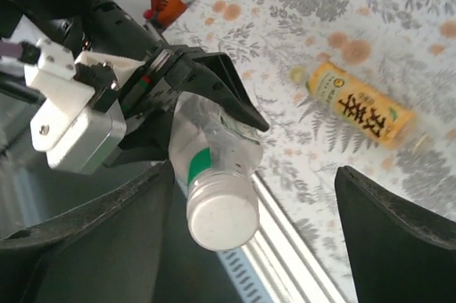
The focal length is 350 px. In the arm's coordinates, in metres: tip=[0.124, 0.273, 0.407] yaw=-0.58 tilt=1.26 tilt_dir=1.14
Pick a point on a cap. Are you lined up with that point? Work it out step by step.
Cap: at (223, 217)
Going straight down, the gripper lands at: (378, 230)
Gap right in the image ~ -0.034 m
Gap up in the image ~ -0.014 m, ignoring height (the point only appears above the landing spot because of the viewpoint)
Image right, in the arm's axes = (cos(yaw), sin(yaw)) = (cos(-0.58), sin(-0.58)) = (0.836, -0.548)
Image up, in the arm's axes = (-sin(yaw), cos(yaw)) = (0.548, 0.836)
Move = gap right * image right + gap up * image up = -0.034 * (0.836, -0.548) + (-0.014) * (0.548, 0.836) = (-0.036, 0.007) m
Goal = tip + move = (0.124, 0.273) + (-0.036, 0.007) = (0.088, 0.280) m
Length of the move = sqrt((-0.036)**2 + 0.007**2) = 0.037 m
Lined up (within 0.02 m)? 0.037 >= 0.02, so no
